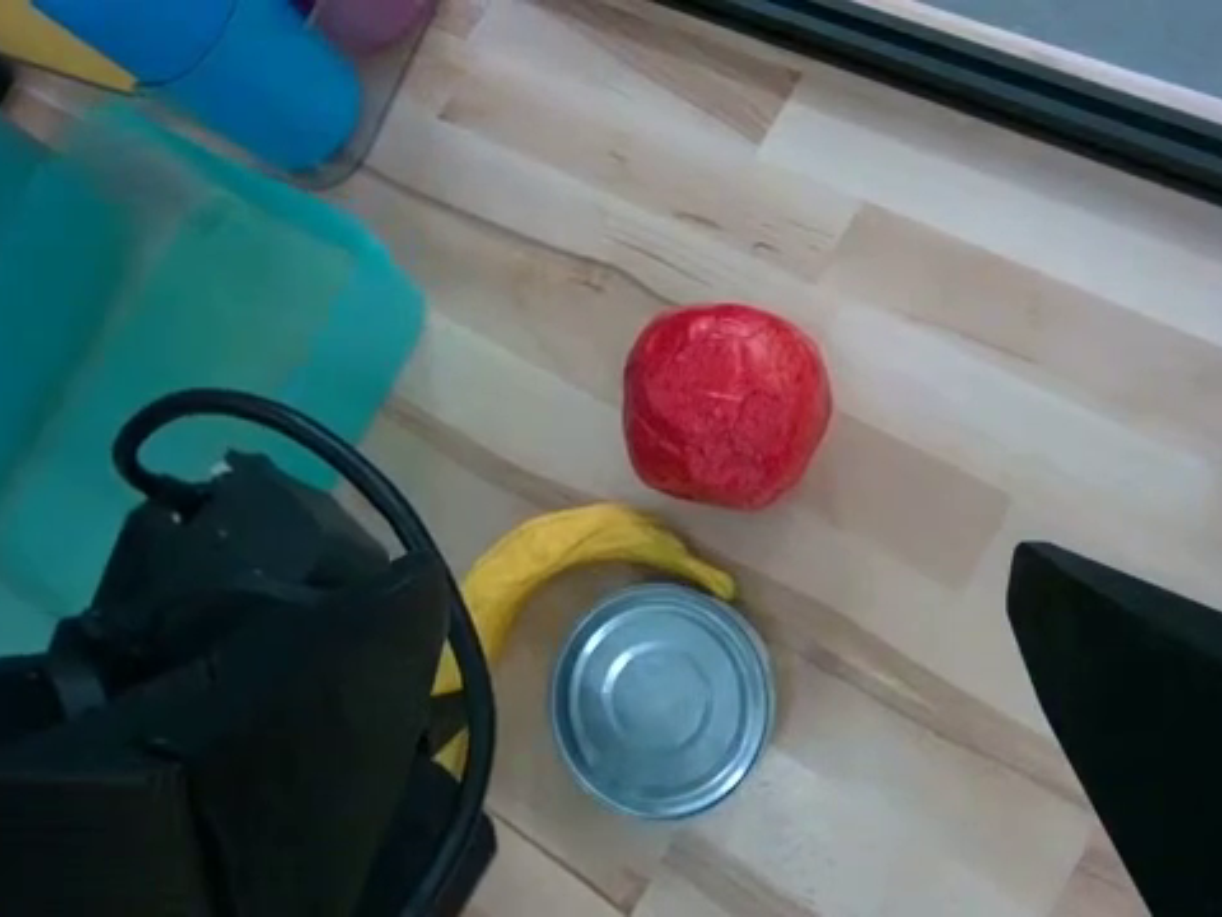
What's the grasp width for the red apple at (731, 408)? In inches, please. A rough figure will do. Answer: 3
